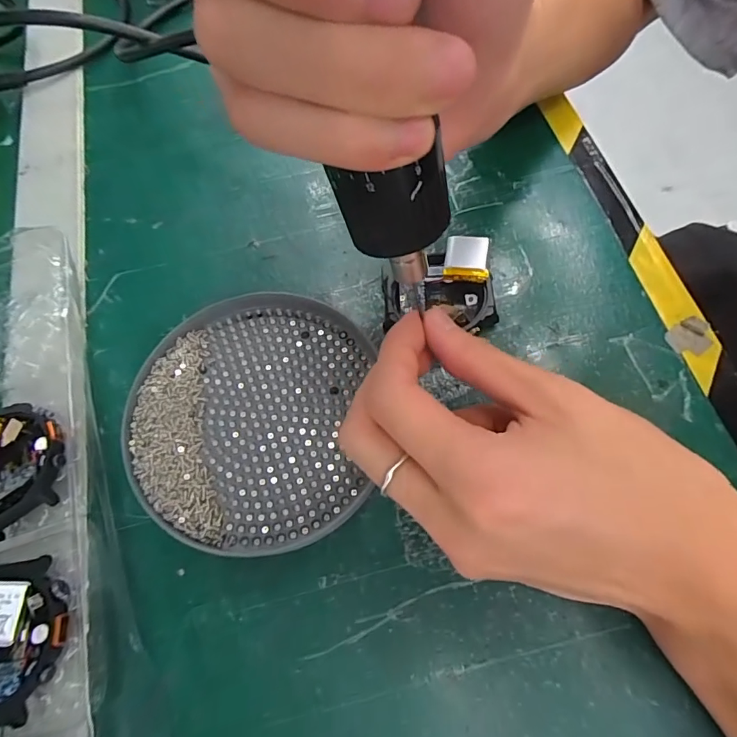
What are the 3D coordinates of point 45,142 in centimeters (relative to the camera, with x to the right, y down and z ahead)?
(-20.7, -14.5, 28.8)

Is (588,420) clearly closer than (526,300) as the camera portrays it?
Yes

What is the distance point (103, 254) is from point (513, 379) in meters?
0.231

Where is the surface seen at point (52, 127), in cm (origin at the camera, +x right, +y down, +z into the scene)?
(-20.6, -15.7, 29.2)

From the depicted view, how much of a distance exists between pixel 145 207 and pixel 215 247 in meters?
0.055

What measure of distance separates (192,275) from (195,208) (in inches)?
1.84

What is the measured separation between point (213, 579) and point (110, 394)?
0.101 m

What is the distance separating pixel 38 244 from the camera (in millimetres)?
230

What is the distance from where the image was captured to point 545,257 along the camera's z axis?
235 mm

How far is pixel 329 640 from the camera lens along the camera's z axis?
0.569 feet

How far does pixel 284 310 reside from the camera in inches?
8.69

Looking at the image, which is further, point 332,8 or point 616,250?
point 616,250

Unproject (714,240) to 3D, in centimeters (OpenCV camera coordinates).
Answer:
(31.9, -11.8, 41.4)

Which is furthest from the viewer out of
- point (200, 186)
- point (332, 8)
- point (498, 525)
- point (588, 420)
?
point (200, 186)

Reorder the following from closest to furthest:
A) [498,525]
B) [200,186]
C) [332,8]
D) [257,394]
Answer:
[332,8], [498,525], [257,394], [200,186]

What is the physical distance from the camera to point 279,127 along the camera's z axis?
0.334 feet

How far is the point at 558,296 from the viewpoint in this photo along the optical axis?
227 millimetres

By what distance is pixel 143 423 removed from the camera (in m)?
0.194

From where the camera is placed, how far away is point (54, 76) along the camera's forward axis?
0.306m

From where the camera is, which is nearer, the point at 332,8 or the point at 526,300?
the point at 332,8

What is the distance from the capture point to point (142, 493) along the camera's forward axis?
18.3cm

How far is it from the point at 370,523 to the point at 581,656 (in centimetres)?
9.2

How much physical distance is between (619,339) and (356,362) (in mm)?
128
